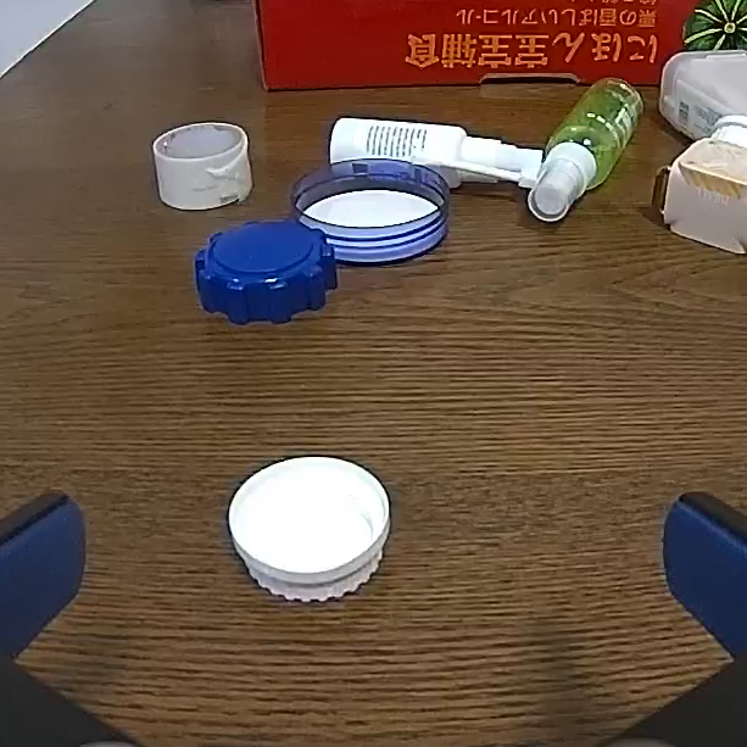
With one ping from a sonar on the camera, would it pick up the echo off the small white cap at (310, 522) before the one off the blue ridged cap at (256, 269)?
yes
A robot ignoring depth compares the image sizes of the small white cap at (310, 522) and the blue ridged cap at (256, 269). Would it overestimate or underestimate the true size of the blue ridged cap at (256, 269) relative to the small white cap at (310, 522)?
underestimate
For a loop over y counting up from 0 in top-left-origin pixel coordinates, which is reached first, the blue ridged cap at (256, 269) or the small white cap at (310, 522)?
the blue ridged cap
